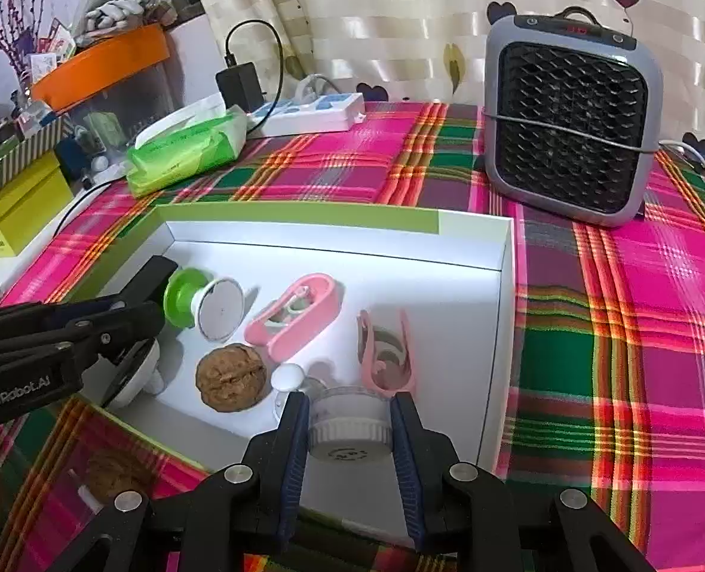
What is the distance between the surface at [132, 159] and the surface at [218, 394], measured point to point?
=> 0.342 meters.
How far is the surface at [65, 498] from where the picture was taken?
=> 0.123 meters.
Report the depth value at the surface at [400, 154].
=> 0.316 meters.
Give me the direct distance from the surface at [361, 475] to the surface at [400, 154].
=> 0.272 meters.
Depth-wise, which is further back, the surface at [217, 301] or the surface at [132, 159]?
=> The surface at [132, 159].
